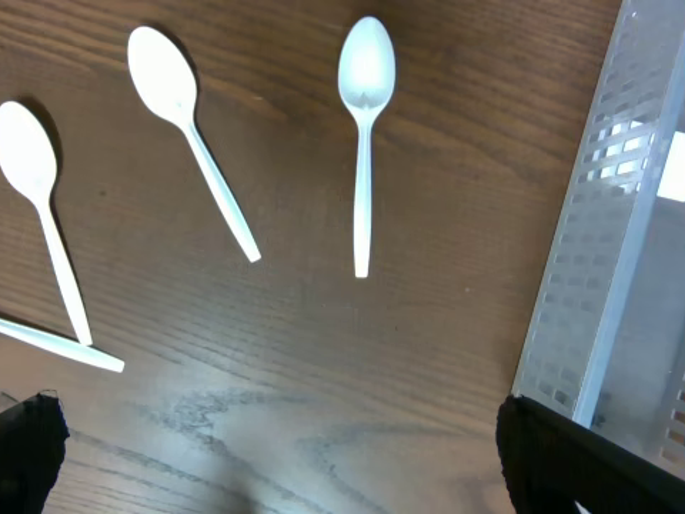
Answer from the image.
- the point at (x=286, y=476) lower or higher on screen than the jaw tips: lower
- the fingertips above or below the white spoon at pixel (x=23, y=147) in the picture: below
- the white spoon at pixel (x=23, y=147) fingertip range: 0.289m
